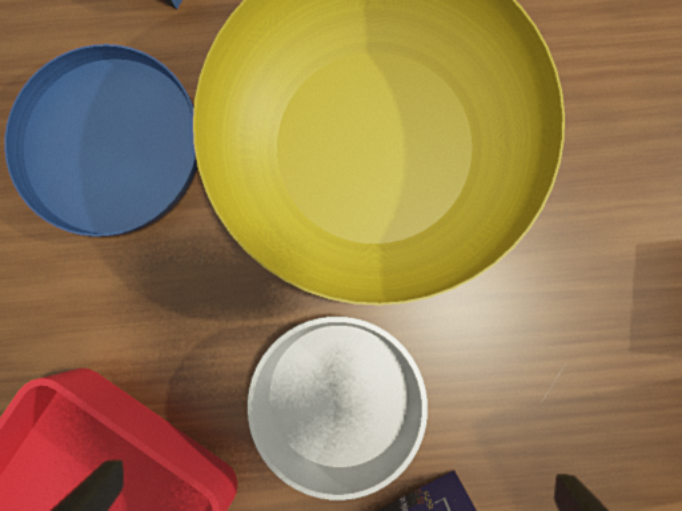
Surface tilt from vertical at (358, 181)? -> 90°.
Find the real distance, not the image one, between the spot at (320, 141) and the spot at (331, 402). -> 0.146 m.
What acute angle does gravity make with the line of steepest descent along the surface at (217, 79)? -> 15°.
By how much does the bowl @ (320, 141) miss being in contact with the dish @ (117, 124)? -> 0.018 m.
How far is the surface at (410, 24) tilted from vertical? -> 51°.
